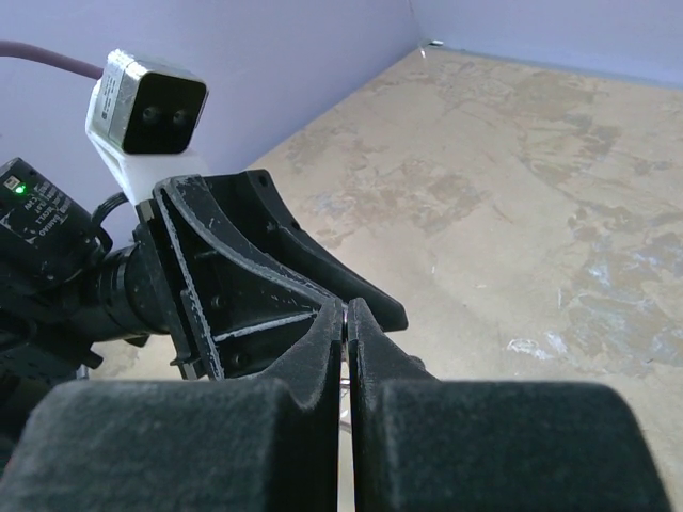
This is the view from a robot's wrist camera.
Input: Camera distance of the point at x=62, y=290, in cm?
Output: 24.0
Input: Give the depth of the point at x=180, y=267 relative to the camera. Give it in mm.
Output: 199
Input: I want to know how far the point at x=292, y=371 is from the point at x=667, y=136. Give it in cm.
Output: 47.1
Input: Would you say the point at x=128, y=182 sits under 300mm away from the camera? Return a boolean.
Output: true
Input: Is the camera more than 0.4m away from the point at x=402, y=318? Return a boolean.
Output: false
